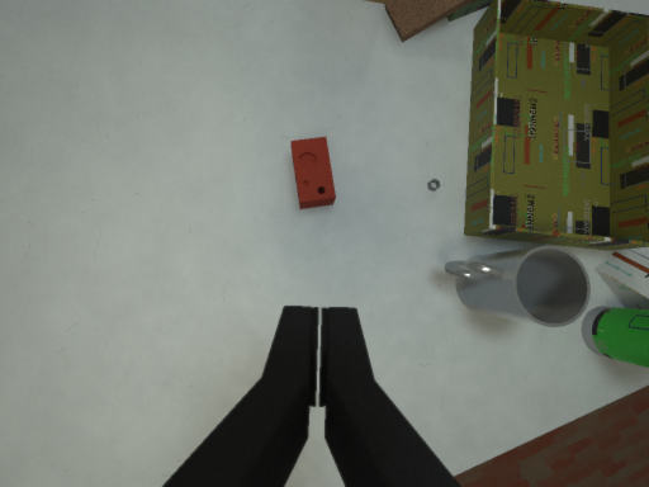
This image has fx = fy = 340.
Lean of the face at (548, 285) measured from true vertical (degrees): 0°
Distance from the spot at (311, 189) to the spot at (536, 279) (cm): 26 cm
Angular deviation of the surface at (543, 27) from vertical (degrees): 0°
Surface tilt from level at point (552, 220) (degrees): 0°
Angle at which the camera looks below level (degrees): 83°
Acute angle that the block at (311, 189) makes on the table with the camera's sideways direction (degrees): 81°
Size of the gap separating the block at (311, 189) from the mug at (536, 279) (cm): 14 cm
